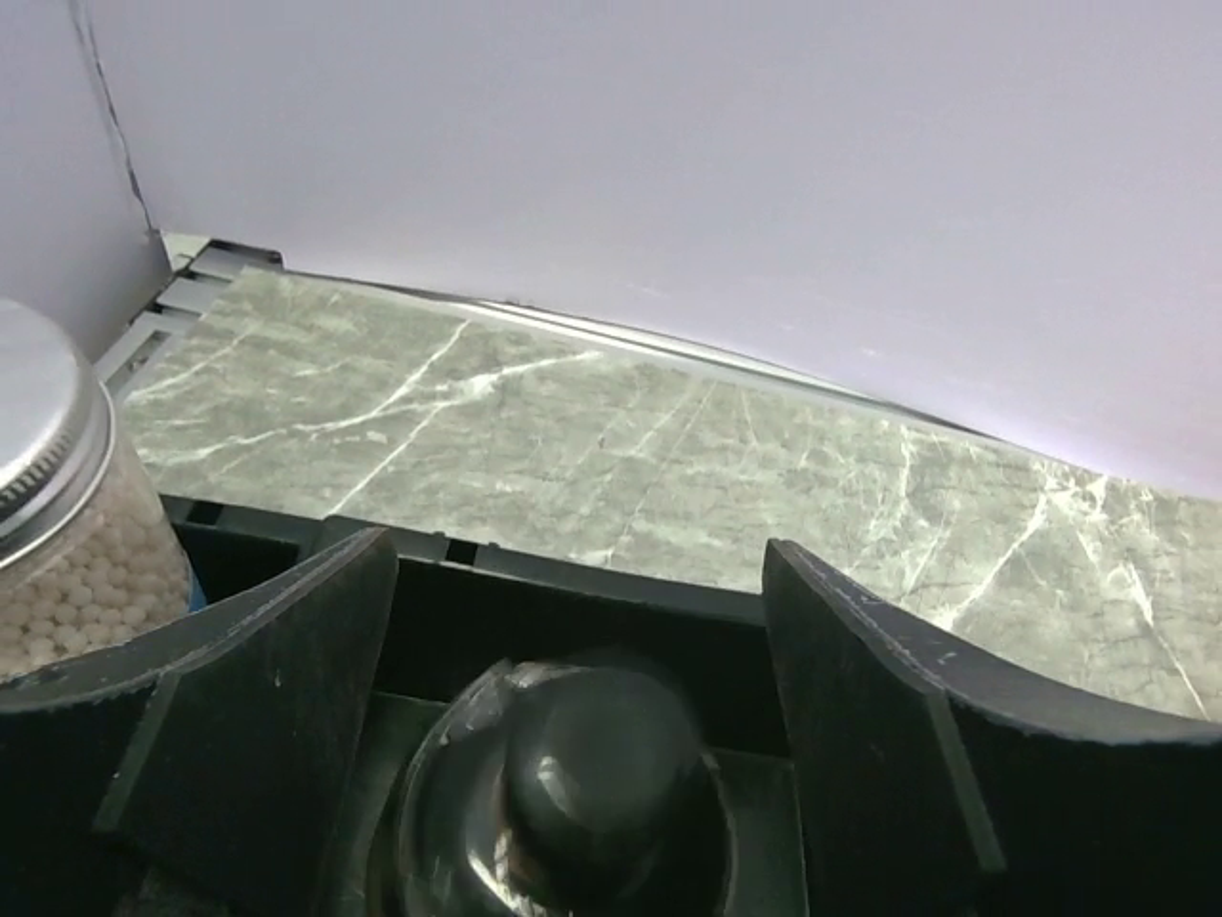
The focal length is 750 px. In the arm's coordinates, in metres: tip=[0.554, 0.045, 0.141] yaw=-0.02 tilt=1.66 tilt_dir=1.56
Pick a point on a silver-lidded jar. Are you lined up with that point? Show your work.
Silver-lidded jar: at (96, 572)
Going straight down, the gripper lands at: (524, 782)
Error right in the picture ~ -0.082 m
Error up in the picture ~ -0.019 m, ignoring height (the point only appears above the landing spot because of the viewpoint)
Picture right, in the arm's axes = (cos(yaw), sin(yaw)) = (cos(-0.02), sin(-0.02)) = (1.000, -0.020)
Picture up, in the arm's axes = (-sin(yaw), cos(yaw)) = (0.020, 1.000)
Move = error right * picture right + error up * picture up = -0.082 * (1.000, -0.020) + (-0.019) * (0.020, 1.000) = (-0.082, -0.017) m
New position = tip + move = (0.554, 0.045) + (-0.082, -0.017) = (0.472, 0.028) m
Distance to move = sqrt((-0.082)**2 + (-0.017)**2) = 0.084 m
Lined up (within 0.02 m)? 0.084 >= 0.02, so no
